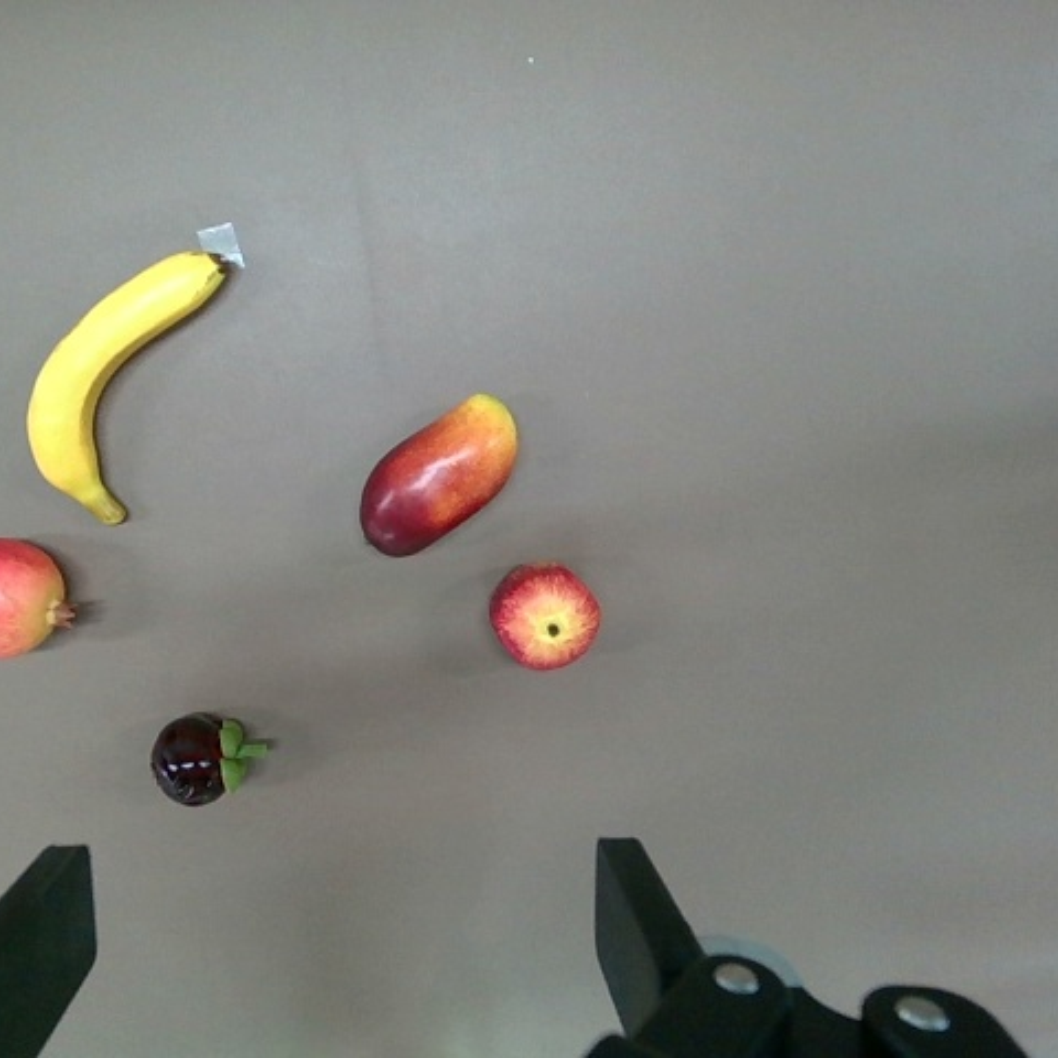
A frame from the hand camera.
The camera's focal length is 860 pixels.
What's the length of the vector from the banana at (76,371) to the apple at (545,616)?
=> 0.331 m
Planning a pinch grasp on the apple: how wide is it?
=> 0.070 m
